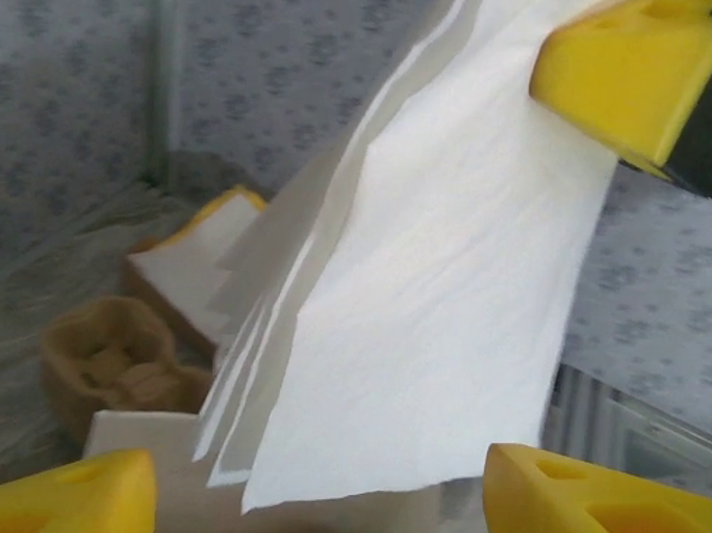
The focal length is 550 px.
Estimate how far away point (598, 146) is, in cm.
16.0
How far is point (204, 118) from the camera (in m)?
0.872
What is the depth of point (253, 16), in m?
0.739
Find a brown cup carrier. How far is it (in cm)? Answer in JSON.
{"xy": [107, 352], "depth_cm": 54.7}
